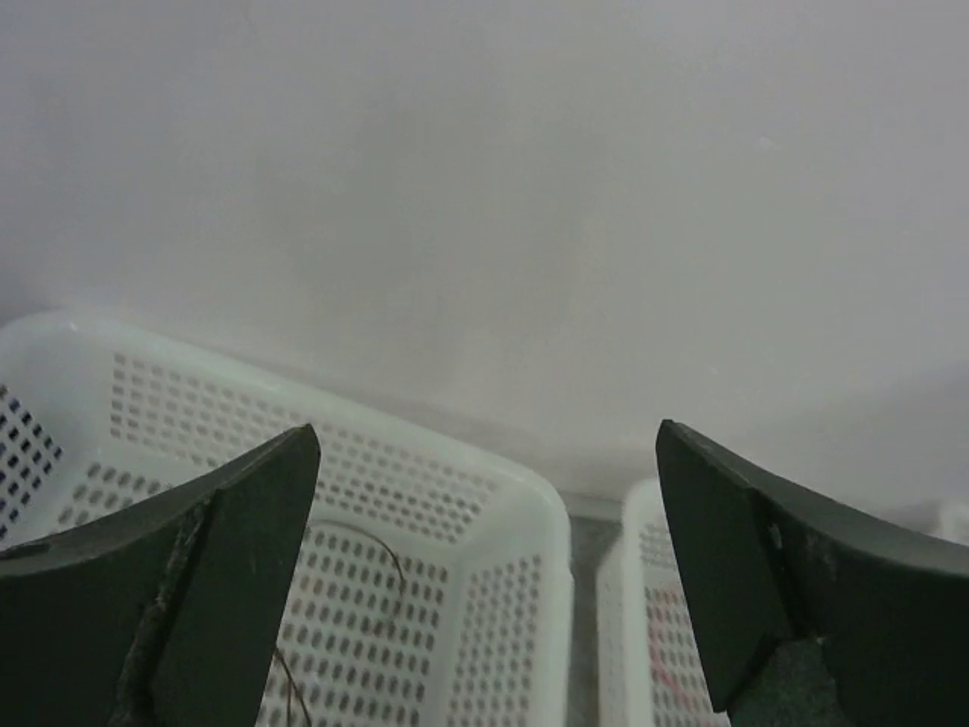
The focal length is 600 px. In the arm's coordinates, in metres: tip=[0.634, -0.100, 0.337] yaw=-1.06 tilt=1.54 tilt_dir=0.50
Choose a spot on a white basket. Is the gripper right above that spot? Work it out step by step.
White basket: pixel (115, 412)
Spot straight below the gripper: (296, 669)
Gap right in the picture: about -0.148 m
Gap up in the picture: about 0.133 m
Picture right, in the arm's axes = (cos(yaw), sin(yaw)) = (cos(-1.06), sin(-1.06)) = (0.489, -0.872)
Picture up, in the arm's axes = (-sin(yaw), cos(yaw)) = (0.872, 0.489)
Move = gap right * picture right + gap up * picture up = -0.148 * (0.489, -0.872) + 0.133 * (0.872, 0.489) = (0.044, 0.194) m
New position = tip + move = (0.634, -0.100) + (0.044, 0.194) = (0.678, 0.094) m
Distance to move = sqrt(0.044^2 + 0.194^2) = 0.199 m
Lined up (within 0.02 m)? 0.199 >= 0.02, so no
